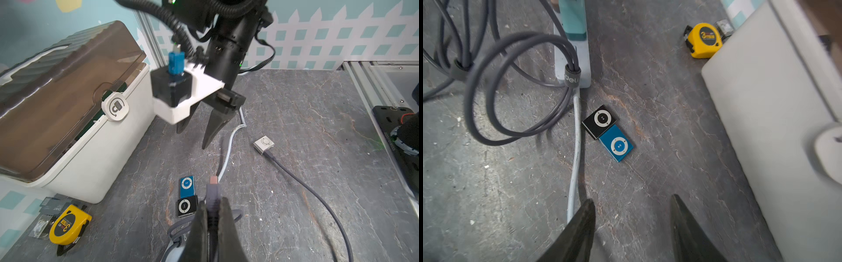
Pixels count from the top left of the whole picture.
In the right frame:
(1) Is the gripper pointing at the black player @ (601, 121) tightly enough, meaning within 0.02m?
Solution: no
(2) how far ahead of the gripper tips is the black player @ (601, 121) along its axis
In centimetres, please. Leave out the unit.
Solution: 11.7
